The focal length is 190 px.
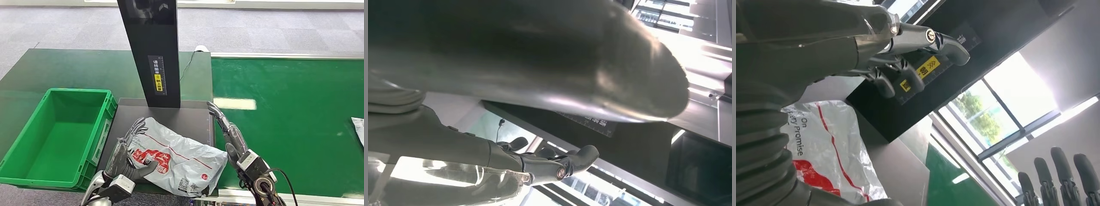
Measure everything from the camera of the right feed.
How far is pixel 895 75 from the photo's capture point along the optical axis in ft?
1.31
